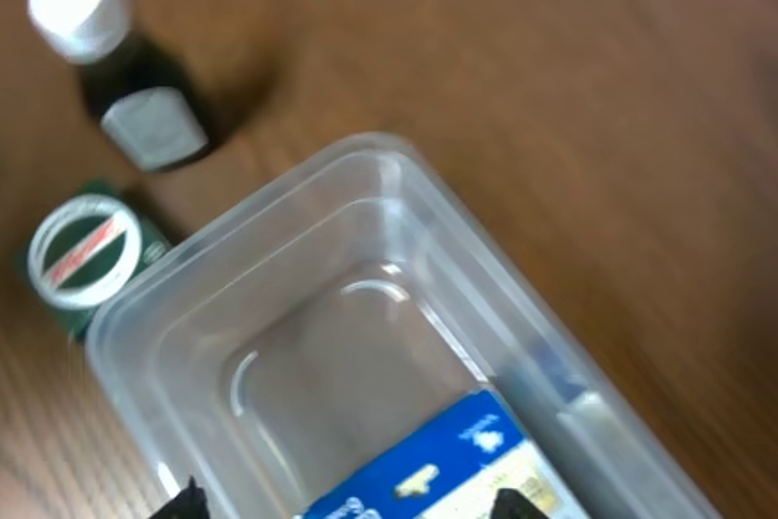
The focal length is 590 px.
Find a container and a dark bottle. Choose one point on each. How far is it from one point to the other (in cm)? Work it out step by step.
Container: pixel (341, 307), depth ~ 29.5 cm
Dark bottle: pixel (148, 110), depth ~ 26.6 cm
Difference in the image plane ~ 12.5 cm
Depth difference = 29.5 - 26.6 = 2.9 cm
Straight-line distance = sqrt(difference in the image plane**2 + depth difference**2) = sqrt(12.5**2 + 2.9**2) = 12.8 cm
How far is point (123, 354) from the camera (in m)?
0.20
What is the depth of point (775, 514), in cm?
25.7
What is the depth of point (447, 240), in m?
0.21
